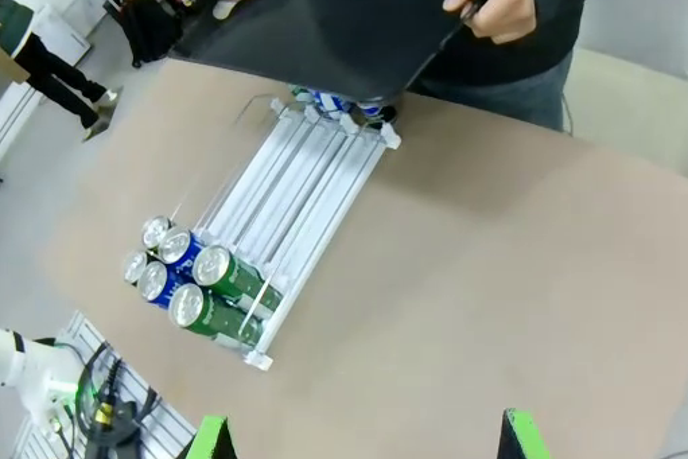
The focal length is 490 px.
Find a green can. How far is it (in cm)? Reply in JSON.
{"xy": [198, 310], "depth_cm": 52.7}
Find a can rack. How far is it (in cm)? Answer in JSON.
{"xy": [276, 213], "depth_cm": 71.7}
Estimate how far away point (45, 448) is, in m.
0.924
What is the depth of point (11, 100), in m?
3.166
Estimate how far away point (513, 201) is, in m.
0.602
